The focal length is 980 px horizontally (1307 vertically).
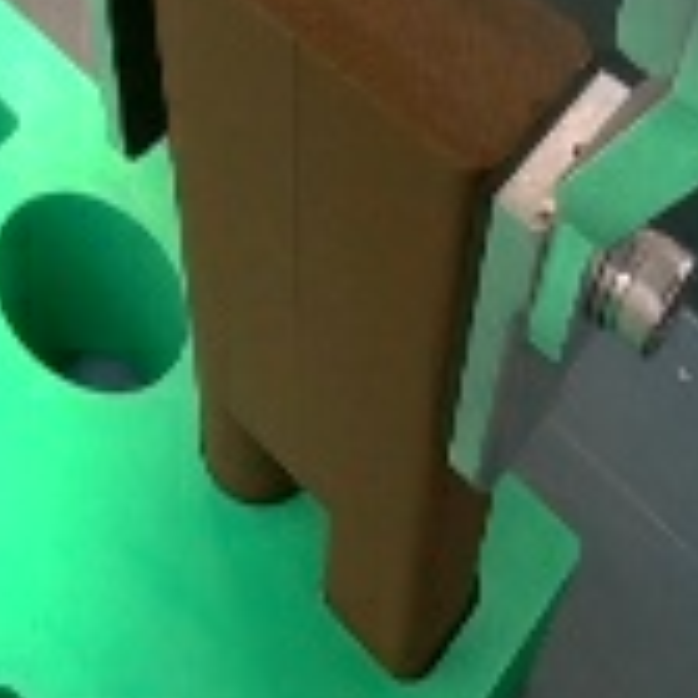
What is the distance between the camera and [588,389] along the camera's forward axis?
29.7 centimetres

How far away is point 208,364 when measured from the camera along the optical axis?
0.591 feet

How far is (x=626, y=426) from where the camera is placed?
0.955 ft

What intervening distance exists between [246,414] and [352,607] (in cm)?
3.5

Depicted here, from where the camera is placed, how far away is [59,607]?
7.60 inches

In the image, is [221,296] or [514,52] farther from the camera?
[221,296]

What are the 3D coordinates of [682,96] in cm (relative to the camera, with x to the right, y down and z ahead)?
(3.1, -1.8, 9.6)

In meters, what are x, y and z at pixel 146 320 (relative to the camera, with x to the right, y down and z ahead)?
(-0.055, -0.006, 0.263)

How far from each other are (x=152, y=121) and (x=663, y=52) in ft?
0.290

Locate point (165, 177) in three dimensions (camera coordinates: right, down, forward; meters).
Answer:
(-0.048, -0.033, 0.253)

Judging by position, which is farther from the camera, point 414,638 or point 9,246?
point 9,246

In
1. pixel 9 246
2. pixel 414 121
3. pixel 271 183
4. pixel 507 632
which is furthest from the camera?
pixel 9 246

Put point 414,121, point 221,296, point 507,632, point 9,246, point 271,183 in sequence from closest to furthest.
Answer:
point 414,121
point 271,183
point 221,296
point 507,632
point 9,246

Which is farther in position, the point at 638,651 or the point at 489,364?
the point at 638,651

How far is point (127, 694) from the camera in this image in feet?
0.607

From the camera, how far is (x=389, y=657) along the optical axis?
186 mm

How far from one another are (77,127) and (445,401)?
0.522 feet

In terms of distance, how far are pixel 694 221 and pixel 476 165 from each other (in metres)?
0.216

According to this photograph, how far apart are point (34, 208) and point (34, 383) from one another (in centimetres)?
4.4

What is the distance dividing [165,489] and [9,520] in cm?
3.4

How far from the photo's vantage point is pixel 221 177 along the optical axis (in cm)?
14.5

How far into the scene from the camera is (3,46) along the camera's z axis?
0.892 feet

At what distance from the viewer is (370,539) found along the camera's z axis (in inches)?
6.56
